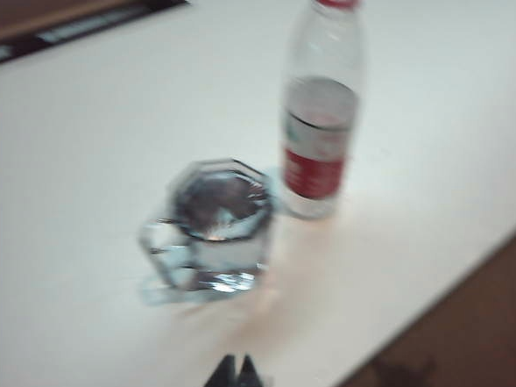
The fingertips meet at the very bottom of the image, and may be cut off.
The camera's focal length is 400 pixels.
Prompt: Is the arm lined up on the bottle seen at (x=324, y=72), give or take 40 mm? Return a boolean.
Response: False

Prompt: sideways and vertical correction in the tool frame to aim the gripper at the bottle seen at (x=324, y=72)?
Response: It's 4.3 cm to the right and 2.6 cm up in the gripper's frame.

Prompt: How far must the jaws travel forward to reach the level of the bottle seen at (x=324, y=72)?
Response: 24.4 cm more.

